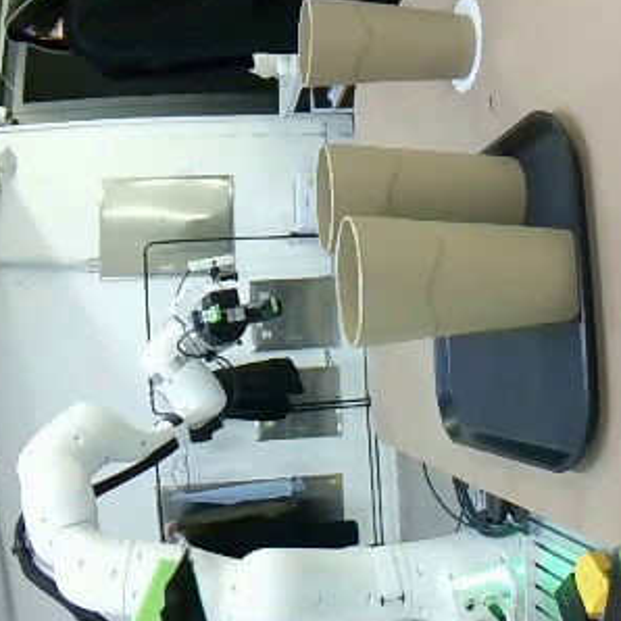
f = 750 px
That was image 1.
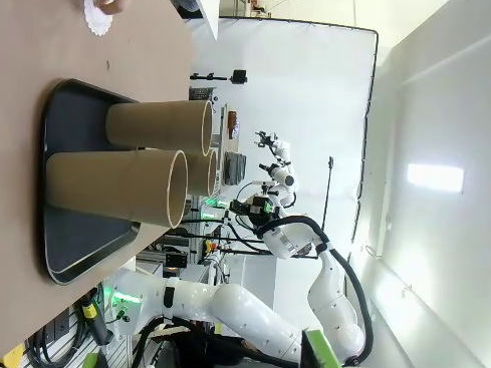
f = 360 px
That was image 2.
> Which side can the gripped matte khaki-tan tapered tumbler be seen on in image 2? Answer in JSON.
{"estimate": "left"}
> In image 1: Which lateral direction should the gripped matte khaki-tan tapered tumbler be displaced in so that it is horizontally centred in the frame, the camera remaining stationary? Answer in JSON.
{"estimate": "left"}
